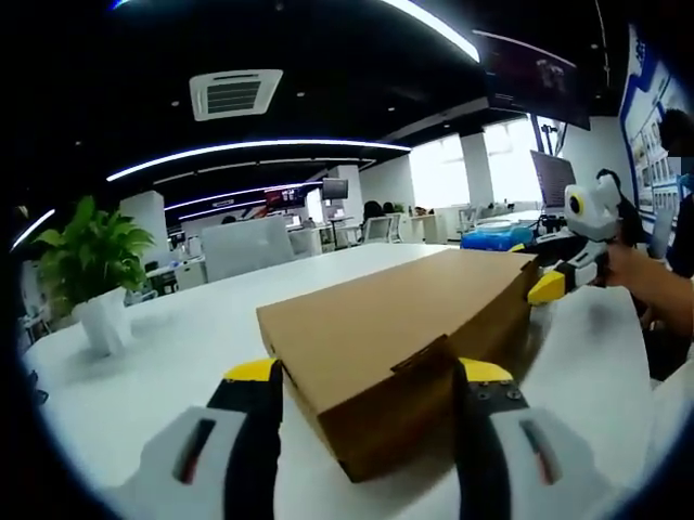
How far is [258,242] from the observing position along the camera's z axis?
1.023m

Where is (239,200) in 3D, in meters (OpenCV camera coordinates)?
(-3.209, -1.604, 5.127)

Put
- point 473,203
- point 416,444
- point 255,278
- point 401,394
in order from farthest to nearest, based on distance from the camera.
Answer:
point 473,203, point 255,278, point 416,444, point 401,394

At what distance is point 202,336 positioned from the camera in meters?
0.338

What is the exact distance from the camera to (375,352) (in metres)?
0.111

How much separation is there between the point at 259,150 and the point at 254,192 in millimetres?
1552

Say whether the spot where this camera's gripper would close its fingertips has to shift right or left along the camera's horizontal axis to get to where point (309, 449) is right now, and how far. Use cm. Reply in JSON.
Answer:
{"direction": "left", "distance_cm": 4.0}

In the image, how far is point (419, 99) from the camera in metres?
3.011

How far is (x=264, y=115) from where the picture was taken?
2.577 m

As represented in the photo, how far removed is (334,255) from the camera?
3.482ft

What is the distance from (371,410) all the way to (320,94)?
11.274ft

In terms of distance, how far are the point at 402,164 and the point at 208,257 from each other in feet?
18.244

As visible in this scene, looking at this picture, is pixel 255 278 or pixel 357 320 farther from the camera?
pixel 255 278

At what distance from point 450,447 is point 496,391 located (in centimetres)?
9.4

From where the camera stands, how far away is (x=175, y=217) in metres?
4.315

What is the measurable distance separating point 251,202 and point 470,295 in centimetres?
609.0

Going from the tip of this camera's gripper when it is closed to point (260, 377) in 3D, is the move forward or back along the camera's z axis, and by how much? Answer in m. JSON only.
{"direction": "back", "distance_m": 0.039}

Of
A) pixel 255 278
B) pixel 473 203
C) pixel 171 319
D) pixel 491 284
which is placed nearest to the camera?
pixel 491 284

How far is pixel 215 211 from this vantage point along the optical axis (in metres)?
4.871

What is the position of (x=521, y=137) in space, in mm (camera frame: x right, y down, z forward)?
(3154, -2520, 3229)

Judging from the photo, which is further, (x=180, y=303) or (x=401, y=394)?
(x=180, y=303)

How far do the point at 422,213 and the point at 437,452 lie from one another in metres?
5.272

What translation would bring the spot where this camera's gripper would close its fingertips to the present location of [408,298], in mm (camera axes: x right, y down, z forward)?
(38, -23, 52)

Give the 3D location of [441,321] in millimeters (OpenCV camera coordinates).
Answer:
(49, 36, 133)

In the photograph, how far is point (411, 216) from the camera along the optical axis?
489.6 cm

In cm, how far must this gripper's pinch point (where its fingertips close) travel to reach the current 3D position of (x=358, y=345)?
0.6

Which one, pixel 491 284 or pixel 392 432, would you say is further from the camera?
pixel 491 284
